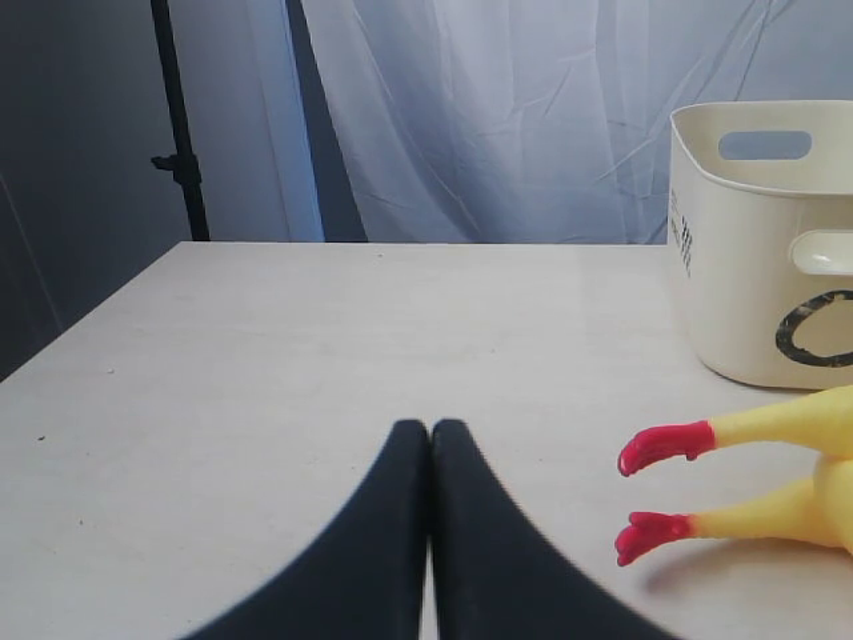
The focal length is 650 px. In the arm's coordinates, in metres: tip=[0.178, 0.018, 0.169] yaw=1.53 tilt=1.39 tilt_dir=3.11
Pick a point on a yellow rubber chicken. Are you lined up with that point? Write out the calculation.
Yellow rubber chicken: at (809, 510)
Going straight down, the gripper lands: below the picture
Gap right in the picture ≈ 0.176 m
Gap up in the picture ≈ 0.132 m
Picture right, in the arm's axes = (cos(yaw), sin(yaw)) = (cos(1.53), sin(1.53)) = (0.041, 0.999)
Picture up, in the arm's axes = (-sin(yaw), cos(yaw)) = (-0.999, 0.041)
Move = gap right · picture right + gap up · picture up = 0.176 · (0.041, 0.999) + 0.132 · (-0.999, 0.041) = (-0.125, 0.181) m
New position = tip + move = (0.178, 0.018) + (-0.125, 0.181) = (0.053, 0.199) m
Length of the move = √((-0.125)² + 0.181²) = 0.220 m
Lined up (within 0.02 m)? 0.220 ≥ 0.02, so no
